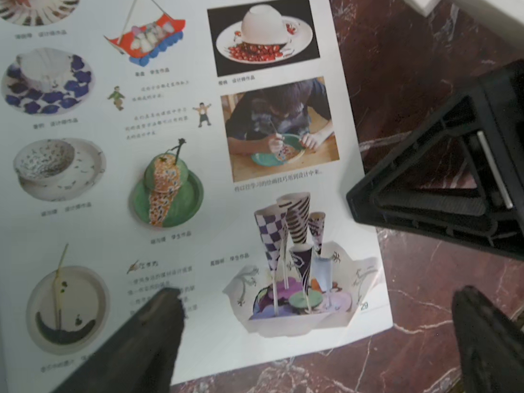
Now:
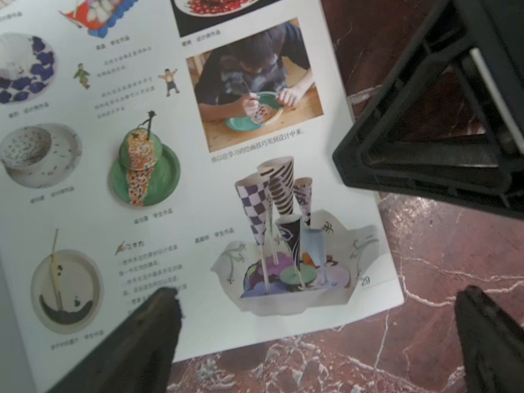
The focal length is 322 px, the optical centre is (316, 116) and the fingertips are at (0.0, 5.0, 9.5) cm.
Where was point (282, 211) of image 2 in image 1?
[296, 241]
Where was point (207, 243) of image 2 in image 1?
[222, 266]
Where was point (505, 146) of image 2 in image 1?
[495, 201]
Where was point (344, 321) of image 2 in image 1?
[333, 346]
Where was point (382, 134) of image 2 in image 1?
[390, 182]
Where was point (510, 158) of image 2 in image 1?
[497, 210]
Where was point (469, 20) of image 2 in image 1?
[478, 112]
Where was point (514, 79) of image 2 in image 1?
[506, 156]
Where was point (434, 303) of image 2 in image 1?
[409, 331]
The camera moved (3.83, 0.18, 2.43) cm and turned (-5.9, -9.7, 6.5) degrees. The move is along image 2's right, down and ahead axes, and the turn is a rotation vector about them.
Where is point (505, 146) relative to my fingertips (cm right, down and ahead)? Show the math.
Same point in image 1: (495, 201)
Lens distortion: small
With the camera's turn undone = (495, 201) rotated by (5.9, 9.7, -6.5) degrees = (578, 148)
Disparity in x = 578 - 505 = 73 px
Pixels from centre = 578 - 316 = 262 px
Depth = (focal length · move right - pixels from centre · move ahead) / disparity = (322 · 3.83 - 262 · 2.43) / 73 = (1233.26 - 636.66) / 73 = 596.6 / 73 = 8.2 cm
Right of the camera = (x - centre x) · depth / focal length = (505 - 316) · 8.2 / 322 = 4.8 cm
Down from the camera = (y - centre y) · depth / focal length = (146 - 116) · 8.2 / 322 = 0.8 cm
From the fingertips = (right, down, depth) - fingertips = (4.8, 0.8, 8.2) - (0.0, 5.0, 9.5) = (4.8, -4.2, -1.3) cm
Between the fingers? no
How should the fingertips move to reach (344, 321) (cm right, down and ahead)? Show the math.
Same point in image 1: (333, 346)
Lens distortion: small
With the camera's turn undone = (333, 346) rotated by (5.9, 9.7, -6.5) degrees = (409, 299)
Disparity in x = 409 - 344 = 65 px
Pixels from centre = 409 - 316 = 93 px
Depth = (focal length · move right - pixels from centre · move ahead) / disparity = (322 · 3.83 - 93 · 2.43) / 65 = (1233.26 - 225.99) / 65 = 1007.27 / 65 = 15.5 cm
Right of the camera ≈ 1.3 cm
Down from the camera ≈ 9.3 cm
From the fingertips = (right, down, depth) - fingertips = (1.3, 9.3, 15.5) - (0.0, 5.0, 9.5) = (1.3, 4.3, 6.0) cm
Between the fingers? no
